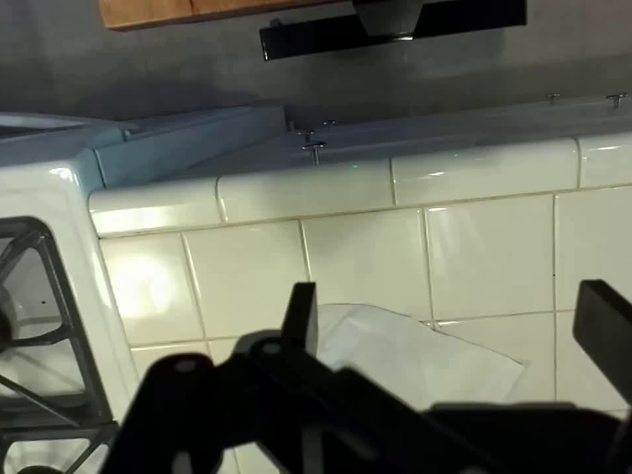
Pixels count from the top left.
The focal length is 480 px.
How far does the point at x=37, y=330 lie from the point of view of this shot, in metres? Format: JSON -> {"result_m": 0.537}
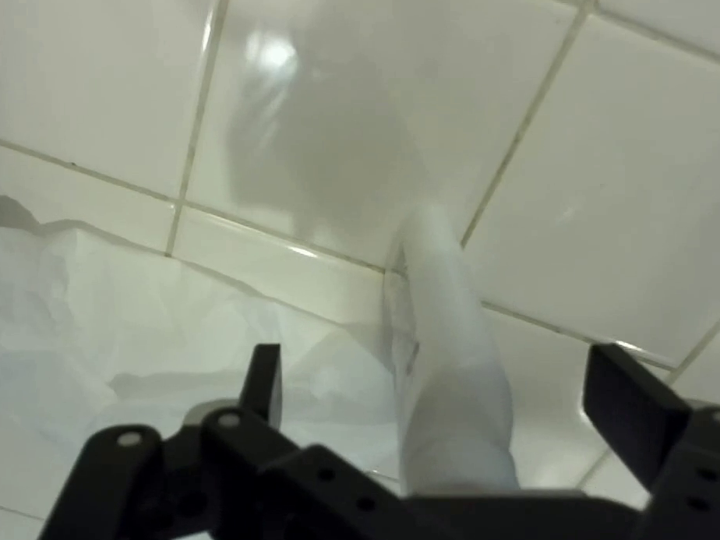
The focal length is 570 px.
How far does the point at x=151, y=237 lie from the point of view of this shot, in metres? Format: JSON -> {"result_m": 0.226}
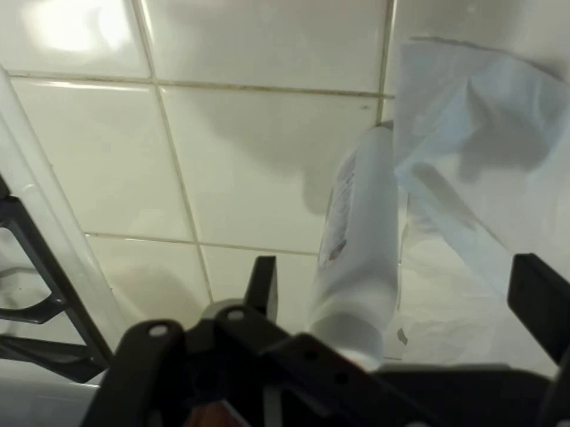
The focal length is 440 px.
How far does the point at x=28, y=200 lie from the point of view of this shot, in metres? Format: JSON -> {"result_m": 0.312}
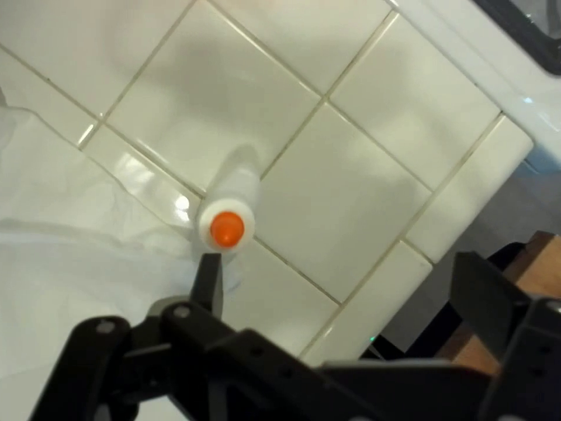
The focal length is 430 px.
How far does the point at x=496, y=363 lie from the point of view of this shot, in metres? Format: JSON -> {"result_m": 0.481}
